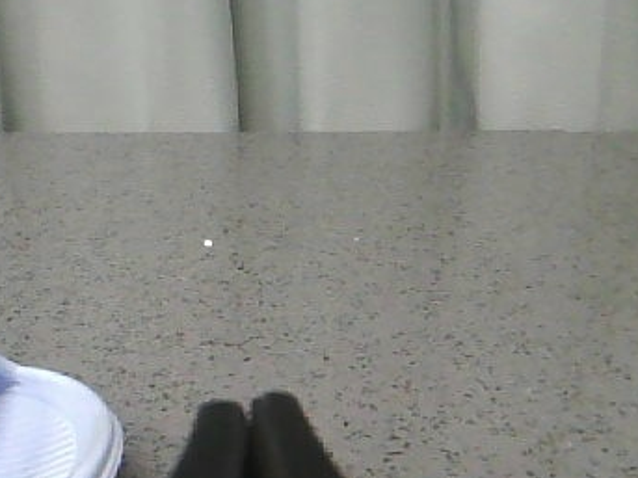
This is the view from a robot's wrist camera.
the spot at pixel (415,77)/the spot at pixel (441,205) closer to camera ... spot at pixel (441,205)
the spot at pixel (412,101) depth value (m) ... 0.634
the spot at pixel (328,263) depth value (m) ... 0.424
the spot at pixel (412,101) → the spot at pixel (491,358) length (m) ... 0.322
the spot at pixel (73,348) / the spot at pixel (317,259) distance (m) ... 0.128
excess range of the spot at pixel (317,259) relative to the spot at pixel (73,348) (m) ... 0.083
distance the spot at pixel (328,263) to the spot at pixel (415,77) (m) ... 0.248
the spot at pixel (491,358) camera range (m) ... 0.344
